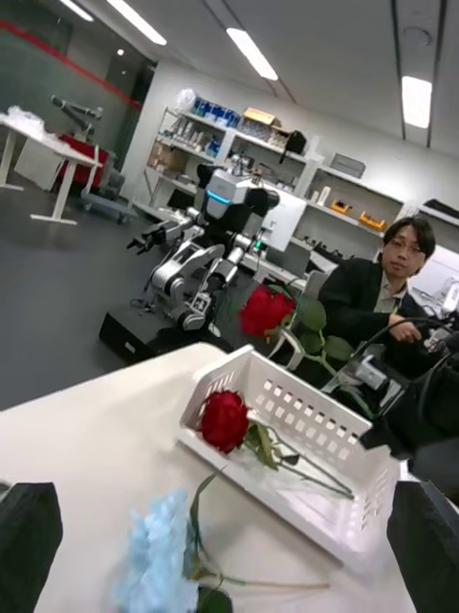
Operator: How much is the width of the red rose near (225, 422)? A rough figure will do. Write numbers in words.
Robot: seventy-six millimetres
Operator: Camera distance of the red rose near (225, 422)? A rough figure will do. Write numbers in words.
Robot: five hundred seventy-three millimetres
